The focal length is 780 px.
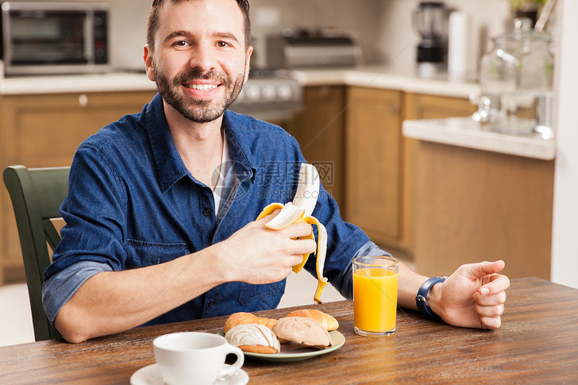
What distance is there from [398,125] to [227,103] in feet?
7.94

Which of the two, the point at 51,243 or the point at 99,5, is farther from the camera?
the point at 99,5

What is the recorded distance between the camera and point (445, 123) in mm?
2410

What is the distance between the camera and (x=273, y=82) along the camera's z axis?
3.53m

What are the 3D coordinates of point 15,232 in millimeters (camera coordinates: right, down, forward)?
(-1177, 171, 3342)

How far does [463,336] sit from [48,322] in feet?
2.14

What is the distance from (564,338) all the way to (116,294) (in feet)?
1.94

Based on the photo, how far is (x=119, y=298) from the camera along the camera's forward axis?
1024 millimetres

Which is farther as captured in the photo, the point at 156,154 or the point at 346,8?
the point at 346,8

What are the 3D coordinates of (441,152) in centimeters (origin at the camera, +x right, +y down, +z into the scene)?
(47, -12, 239)

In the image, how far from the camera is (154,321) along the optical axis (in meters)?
1.24

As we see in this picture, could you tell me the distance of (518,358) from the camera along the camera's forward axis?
96 cm

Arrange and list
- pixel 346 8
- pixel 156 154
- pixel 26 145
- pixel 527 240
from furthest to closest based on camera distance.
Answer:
pixel 346 8 > pixel 26 145 > pixel 527 240 > pixel 156 154

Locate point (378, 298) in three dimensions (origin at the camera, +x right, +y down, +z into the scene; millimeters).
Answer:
(118, 140, 1037)

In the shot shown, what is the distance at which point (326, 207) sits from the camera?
1.34 m

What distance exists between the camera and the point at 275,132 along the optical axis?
1.44 m

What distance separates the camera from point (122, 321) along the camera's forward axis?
1.03 m

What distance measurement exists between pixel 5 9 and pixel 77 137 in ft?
2.06

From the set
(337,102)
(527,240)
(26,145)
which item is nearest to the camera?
(527,240)

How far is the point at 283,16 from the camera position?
175 inches

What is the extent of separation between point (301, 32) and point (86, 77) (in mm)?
1322

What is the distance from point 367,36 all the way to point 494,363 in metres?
3.96
